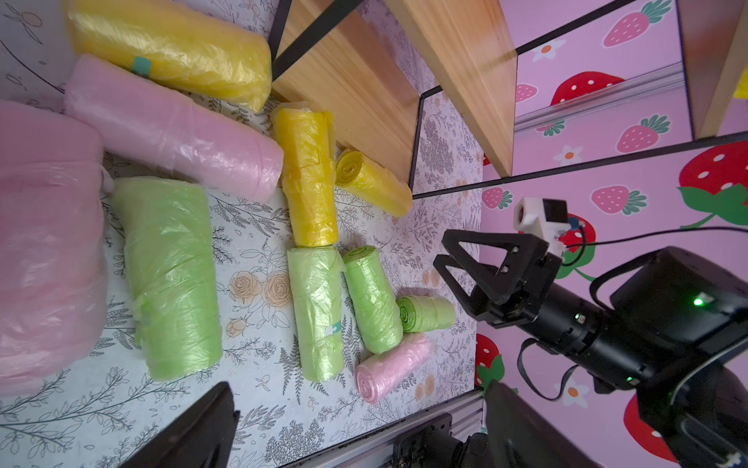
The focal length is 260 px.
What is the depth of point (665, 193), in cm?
54.1
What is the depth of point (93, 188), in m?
0.17
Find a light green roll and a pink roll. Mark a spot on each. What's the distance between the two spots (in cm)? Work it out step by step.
Light green roll: at (315, 264), depth ≈ 28.0 cm
Pink roll: at (154, 127), depth ≈ 18.2 cm
Difference in the image plane ≈ 13.4 cm
Depth difference = 28.0 - 18.2 = 9.8 cm
Total distance = sqrt(difference in the image plane^2 + depth difference^2) = sqrt(13.4^2 + 9.8^2) = 16.6 cm
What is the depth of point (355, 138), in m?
0.37
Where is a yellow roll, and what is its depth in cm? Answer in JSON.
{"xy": [190, 51], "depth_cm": 20.0}
